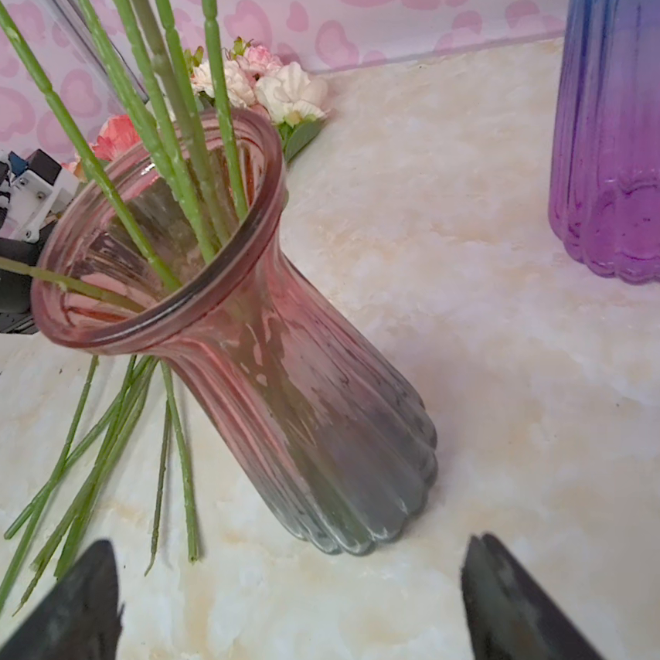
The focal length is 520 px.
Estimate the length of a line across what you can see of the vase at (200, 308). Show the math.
True size: about 21.1 cm
Edge pixels: (119, 157), (331, 552)
Size in pixels = sqrt((331 - 119)^2 + (552 - 157)^2) = 448 px
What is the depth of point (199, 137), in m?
0.181
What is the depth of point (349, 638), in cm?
26.6
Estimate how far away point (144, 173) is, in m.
0.209
